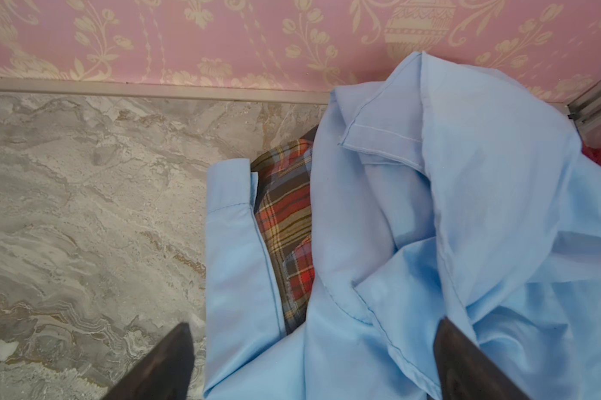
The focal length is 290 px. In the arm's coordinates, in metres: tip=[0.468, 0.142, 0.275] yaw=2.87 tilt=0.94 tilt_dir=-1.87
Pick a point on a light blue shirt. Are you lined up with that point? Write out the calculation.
Light blue shirt: pixel (477, 233)
Where the gripper would land if lowered vertically: (302, 332)
Offset right in the image ~ 0.104 m
Offset up in the image ~ 0.050 m
Image right, in the arm's axes = (cos(yaw), sin(yaw)) = (cos(2.87), sin(2.87)) = (-0.963, 0.268)
Image up, in the arm's axes = (-sin(yaw), cos(yaw)) = (-0.268, -0.963)
Move = offset right * image right + offset up * image up = 0.104 * (-0.963, 0.268) + 0.050 * (-0.268, -0.963) = (-0.114, -0.020) m
Goal = tip + move = (0.468, 0.142) + (-0.114, -0.020) = (0.354, 0.122) m
Distance to move = sqrt((-0.114)**2 + (-0.020)**2) = 0.116 m
Lined up (within 0.02 m)? 0.116 >= 0.02, so no
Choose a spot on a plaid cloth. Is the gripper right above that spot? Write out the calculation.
Plaid cloth: pixel (284, 220)
Where the gripper would land if lowered vertically: (302, 332)
Offset right in the image ~ -0.017 m
Offset up in the image ~ 0.089 m
Image right, in the arm's axes = (cos(yaw), sin(yaw)) = (cos(2.87), sin(2.87)) = (-0.963, 0.268)
Image up, in the arm's axes = (-sin(yaw), cos(yaw)) = (-0.268, -0.963)
Move = offset right * image right + offset up * image up = -0.017 * (-0.963, 0.268) + 0.089 * (-0.268, -0.963) = (-0.007, -0.090) m
Goal = tip + move = (0.468, 0.142) + (-0.007, -0.090) = (0.461, 0.052) m
Distance to move = sqrt((-0.007)**2 + (-0.090)**2) = 0.090 m
Lined up (within 0.02 m)? 0.090 >= 0.02, so no
